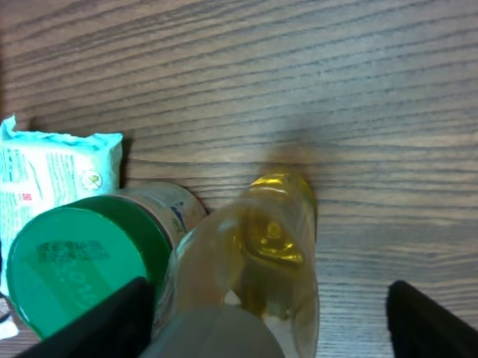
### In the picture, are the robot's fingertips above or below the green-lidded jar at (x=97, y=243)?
Below.

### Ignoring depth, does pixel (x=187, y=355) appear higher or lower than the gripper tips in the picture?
Lower.

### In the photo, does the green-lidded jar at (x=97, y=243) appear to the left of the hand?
Yes.

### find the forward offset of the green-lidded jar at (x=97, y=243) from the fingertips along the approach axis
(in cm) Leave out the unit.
3.6

